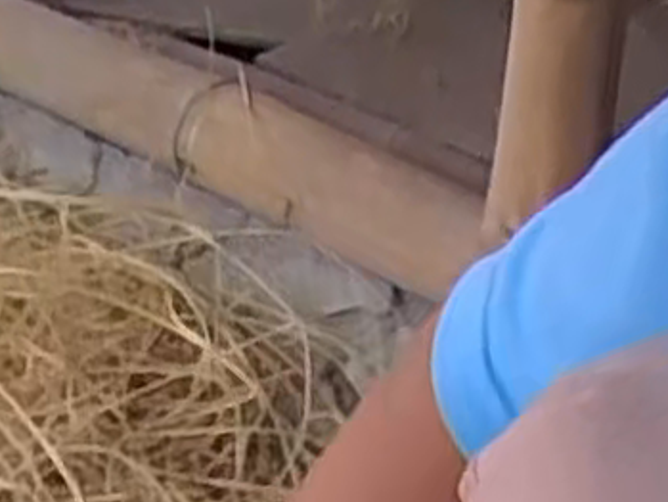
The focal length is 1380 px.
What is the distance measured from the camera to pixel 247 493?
0.854 m

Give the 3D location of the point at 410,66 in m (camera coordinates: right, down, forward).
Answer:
(0.062, -0.150, 1.115)

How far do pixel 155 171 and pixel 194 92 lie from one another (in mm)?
66

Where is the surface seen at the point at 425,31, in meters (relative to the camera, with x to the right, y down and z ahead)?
(0.078, -0.187, 1.169)

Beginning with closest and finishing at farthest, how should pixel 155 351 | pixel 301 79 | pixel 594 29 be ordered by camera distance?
1. pixel 594 29
2. pixel 155 351
3. pixel 301 79

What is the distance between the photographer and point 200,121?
101.7 cm

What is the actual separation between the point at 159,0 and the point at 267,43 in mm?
120

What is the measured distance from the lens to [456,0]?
1.248 metres

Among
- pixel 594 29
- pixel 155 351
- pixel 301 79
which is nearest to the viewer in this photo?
pixel 594 29

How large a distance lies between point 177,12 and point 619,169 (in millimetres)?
839

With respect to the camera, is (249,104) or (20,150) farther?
(20,150)

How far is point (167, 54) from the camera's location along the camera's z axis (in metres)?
1.087

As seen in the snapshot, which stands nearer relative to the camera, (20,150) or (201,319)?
(201,319)

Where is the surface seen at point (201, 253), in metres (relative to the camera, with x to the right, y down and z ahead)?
(-0.095, 0.002, 1.012)

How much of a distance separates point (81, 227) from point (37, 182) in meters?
0.168

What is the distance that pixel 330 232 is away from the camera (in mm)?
938

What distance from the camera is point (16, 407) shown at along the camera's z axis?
0.861 m

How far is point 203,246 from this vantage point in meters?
1.006

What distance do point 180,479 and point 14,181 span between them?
36.7cm

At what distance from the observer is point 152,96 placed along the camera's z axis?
3.524 ft

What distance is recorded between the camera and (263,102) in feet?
3.300

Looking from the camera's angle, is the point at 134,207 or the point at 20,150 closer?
the point at 134,207

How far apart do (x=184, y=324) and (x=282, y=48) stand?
0.279 metres
